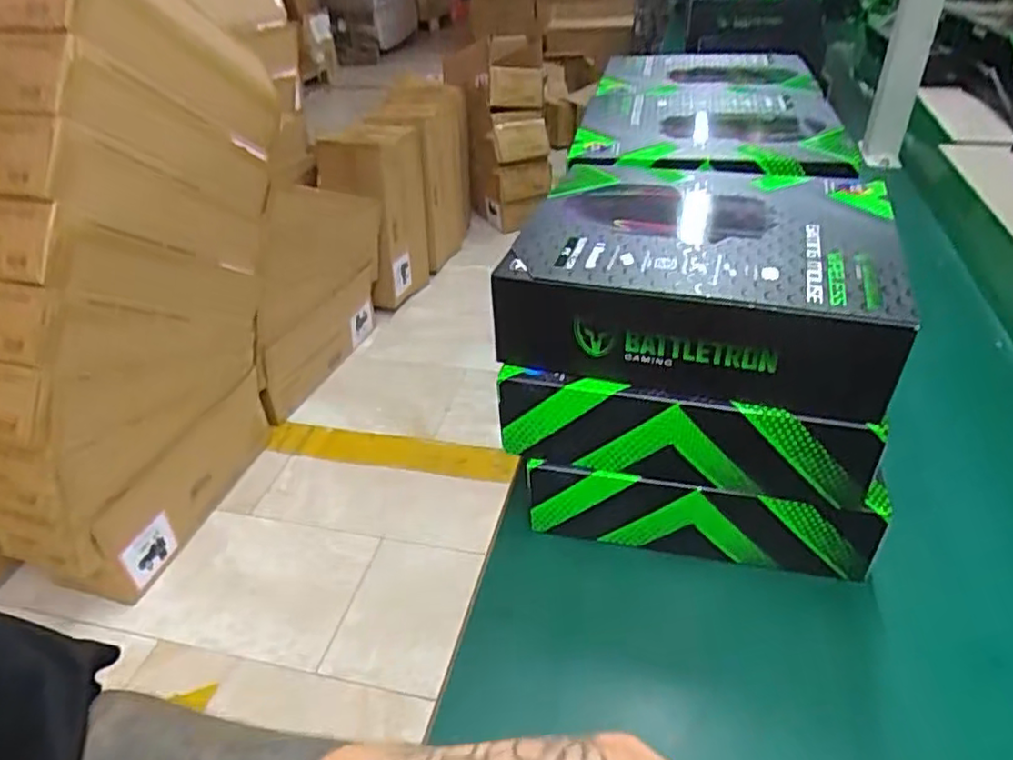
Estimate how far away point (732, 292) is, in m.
0.333
